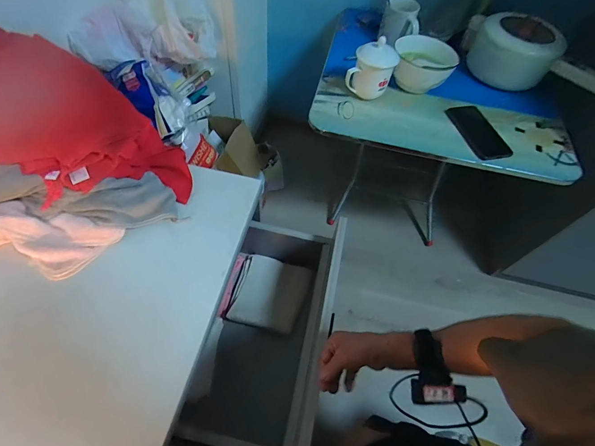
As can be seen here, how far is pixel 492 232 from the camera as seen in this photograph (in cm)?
108.7

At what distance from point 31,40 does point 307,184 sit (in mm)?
912

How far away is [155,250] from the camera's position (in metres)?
0.585

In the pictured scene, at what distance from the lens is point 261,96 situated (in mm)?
1263

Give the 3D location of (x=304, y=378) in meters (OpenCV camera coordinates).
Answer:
(0.014, 0.295, 0.611)

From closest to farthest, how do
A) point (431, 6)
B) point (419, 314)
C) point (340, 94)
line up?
point (340, 94)
point (431, 6)
point (419, 314)

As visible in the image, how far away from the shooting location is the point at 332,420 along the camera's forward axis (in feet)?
2.628

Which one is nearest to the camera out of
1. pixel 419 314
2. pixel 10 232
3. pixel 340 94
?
pixel 10 232

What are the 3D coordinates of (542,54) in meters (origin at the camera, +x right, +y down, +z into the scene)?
(0.586, -0.403, 0.771)

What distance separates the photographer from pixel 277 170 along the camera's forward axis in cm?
120.3

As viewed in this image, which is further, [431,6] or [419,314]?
[419,314]

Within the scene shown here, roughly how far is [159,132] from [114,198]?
0.221 m

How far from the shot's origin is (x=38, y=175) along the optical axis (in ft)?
1.727

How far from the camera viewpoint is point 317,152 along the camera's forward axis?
1254 millimetres

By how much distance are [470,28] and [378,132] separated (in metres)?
0.469

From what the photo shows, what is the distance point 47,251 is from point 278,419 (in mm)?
574

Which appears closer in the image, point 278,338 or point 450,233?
point 278,338

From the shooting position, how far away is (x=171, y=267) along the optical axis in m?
0.571

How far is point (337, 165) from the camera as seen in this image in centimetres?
121.0

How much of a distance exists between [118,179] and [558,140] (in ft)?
3.158

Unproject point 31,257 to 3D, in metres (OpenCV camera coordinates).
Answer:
(-0.458, 0.059, 0.551)

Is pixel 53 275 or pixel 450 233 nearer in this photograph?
pixel 53 275

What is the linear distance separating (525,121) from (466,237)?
0.544 metres
